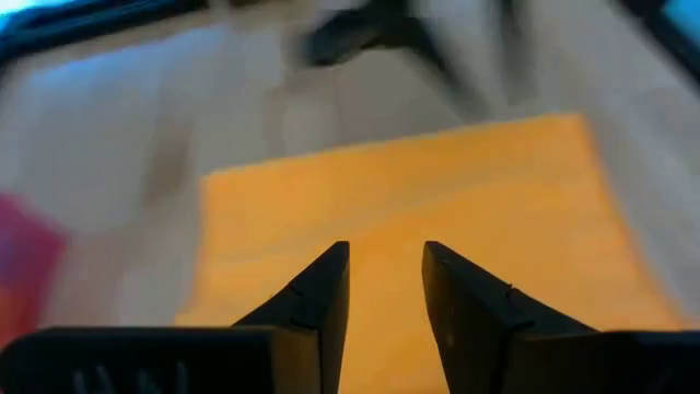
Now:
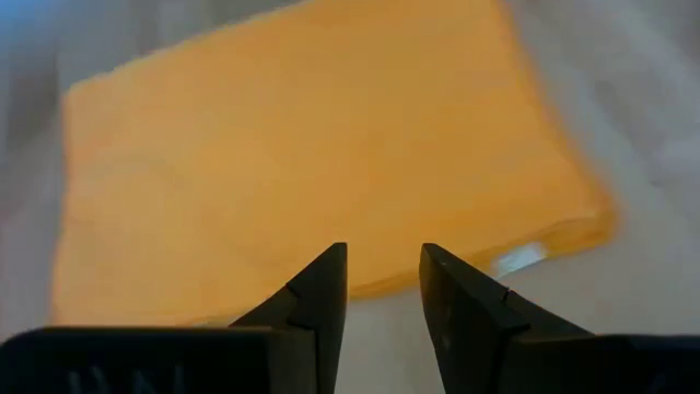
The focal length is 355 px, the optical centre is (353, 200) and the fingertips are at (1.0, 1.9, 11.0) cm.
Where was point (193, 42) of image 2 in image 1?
[317, 156]
